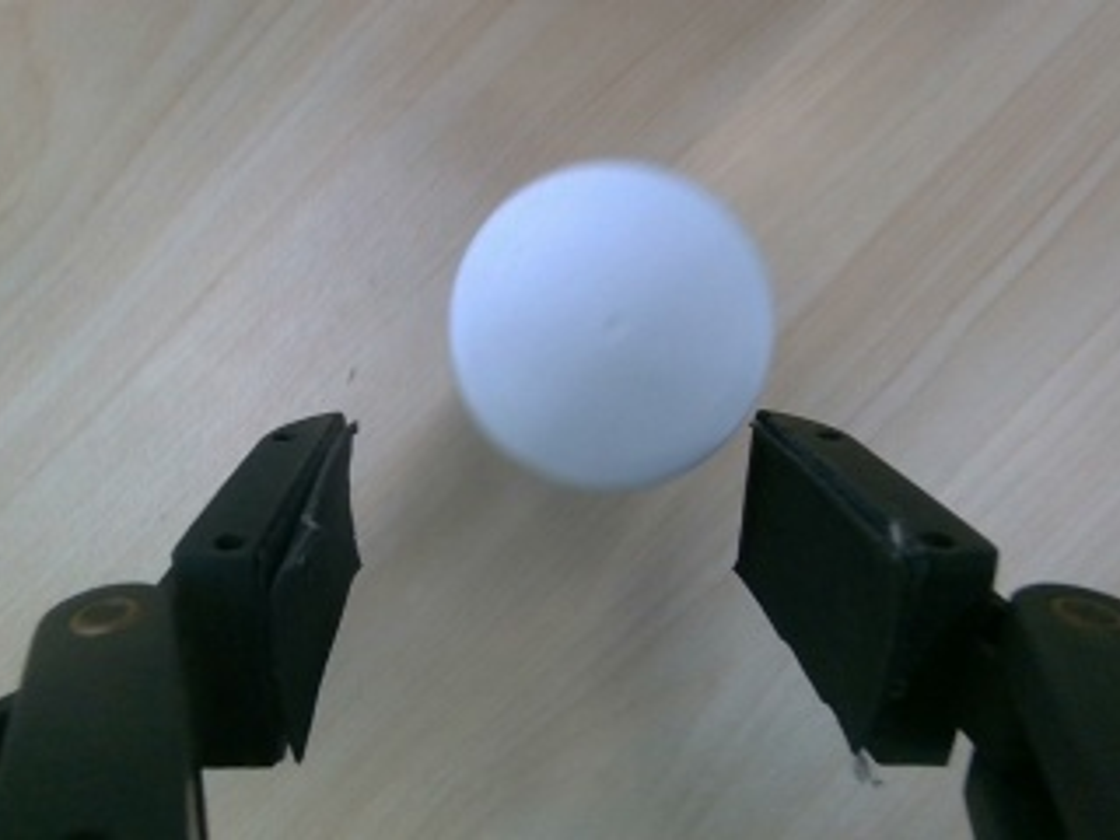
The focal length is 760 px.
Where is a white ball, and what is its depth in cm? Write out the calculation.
Position in the image: (614, 323)
Endpoints: (612, 162), (612, 488)
Apparent size = 488 - 162 = 326 px
True size ≈ 4.0 cm
Distance = focal length × true size / apparent size = 760 × 4.0 / 326 = 9.3 cm
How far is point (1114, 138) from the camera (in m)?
0.154
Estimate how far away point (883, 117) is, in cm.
15.2
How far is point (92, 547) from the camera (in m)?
0.146
